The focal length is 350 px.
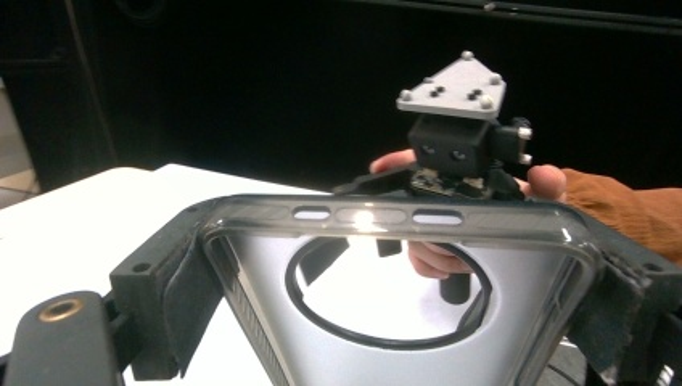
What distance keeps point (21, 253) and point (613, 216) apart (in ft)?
1.79

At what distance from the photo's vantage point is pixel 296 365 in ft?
0.33

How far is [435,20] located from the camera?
100.2cm

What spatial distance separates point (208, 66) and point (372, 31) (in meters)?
0.61

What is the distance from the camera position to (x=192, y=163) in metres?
1.43

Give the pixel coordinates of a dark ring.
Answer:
(386, 296)

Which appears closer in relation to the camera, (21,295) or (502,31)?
(21,295)

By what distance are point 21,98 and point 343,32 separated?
1.00 m

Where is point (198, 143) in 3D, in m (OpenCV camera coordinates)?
(-0.570, -0.196, 1.387)

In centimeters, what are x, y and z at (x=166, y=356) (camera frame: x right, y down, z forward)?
(-3.5, 3.3, 7.0)

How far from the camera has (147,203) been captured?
0.46 metres

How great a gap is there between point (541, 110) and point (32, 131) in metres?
1.58

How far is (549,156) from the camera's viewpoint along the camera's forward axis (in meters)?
1.08

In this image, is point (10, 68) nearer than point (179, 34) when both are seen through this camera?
Yes

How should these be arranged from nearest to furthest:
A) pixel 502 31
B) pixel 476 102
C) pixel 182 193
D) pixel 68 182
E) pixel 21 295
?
1. pixel 476 102
2. pixel 21 295
3. pixel 182 193
4. pixel 502 31
5. pixel 68 182

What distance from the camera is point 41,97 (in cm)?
110.0

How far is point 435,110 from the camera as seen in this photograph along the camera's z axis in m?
0.19

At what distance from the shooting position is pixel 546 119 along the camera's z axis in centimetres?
104.0
